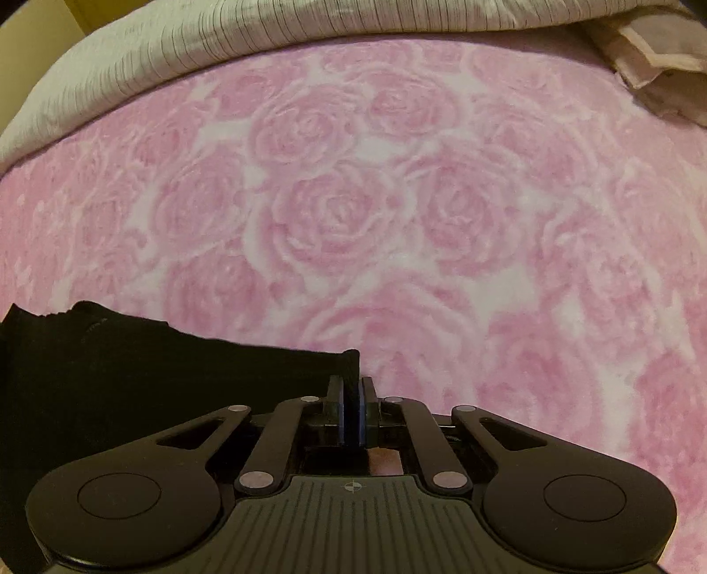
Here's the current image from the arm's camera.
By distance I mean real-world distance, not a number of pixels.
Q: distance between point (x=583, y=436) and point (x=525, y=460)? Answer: roughly 13.5 cm
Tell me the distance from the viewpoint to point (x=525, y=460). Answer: roughly 5.9 cm
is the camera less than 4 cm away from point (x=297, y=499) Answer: no
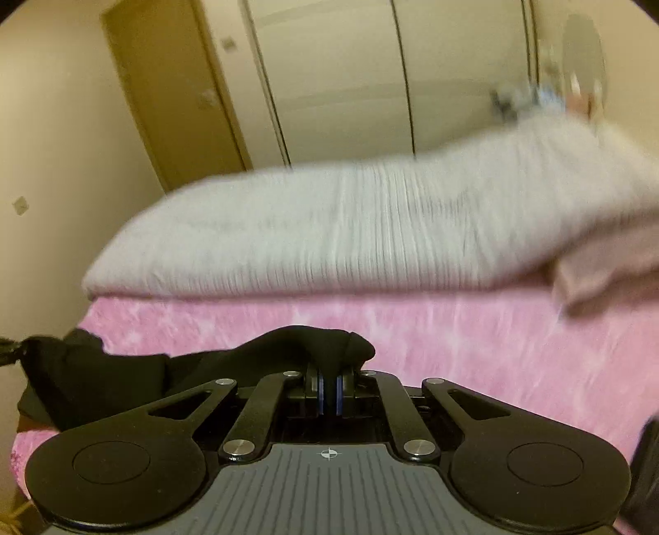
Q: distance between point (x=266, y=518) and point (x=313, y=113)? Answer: roughly 210.9 cm
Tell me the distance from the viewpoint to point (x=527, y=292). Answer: roughly 57.6 cm
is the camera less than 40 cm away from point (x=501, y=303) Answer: no
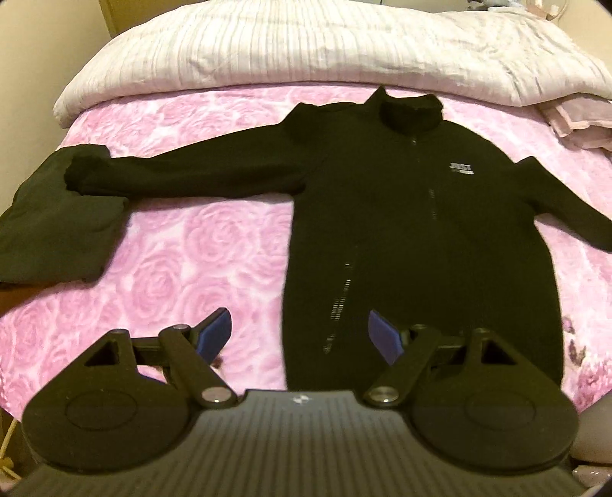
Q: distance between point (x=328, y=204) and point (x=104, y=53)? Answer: roughly 90.7 cm
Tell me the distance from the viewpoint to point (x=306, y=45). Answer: roughly 52.9 cm
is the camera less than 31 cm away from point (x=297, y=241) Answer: no
